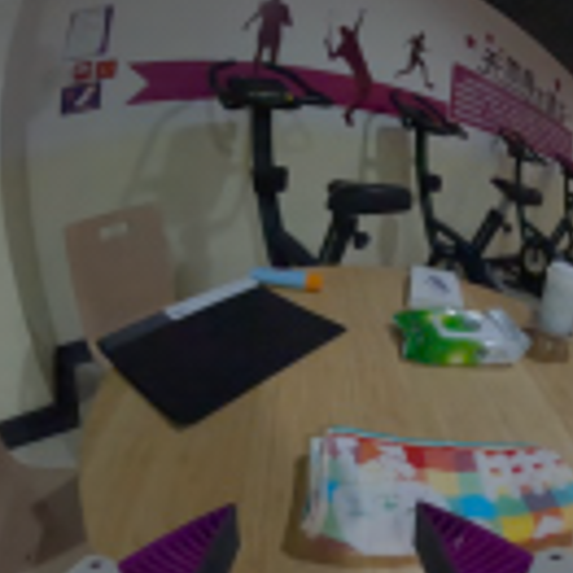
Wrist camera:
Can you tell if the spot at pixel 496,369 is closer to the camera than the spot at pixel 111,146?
Yep.
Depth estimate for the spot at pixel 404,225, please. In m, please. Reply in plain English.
Estimated at 2.80m.
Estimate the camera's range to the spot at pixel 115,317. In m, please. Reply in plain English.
Its depth is about 1.24m.
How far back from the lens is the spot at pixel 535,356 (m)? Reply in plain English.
That's 0.56m.
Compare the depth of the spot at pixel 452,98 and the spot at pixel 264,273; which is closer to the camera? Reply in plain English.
Looks like the spot at pixel 264,273.
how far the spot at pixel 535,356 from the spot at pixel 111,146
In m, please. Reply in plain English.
I get 1.88m.
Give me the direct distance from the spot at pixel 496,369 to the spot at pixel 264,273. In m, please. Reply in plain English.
0.47m or so.
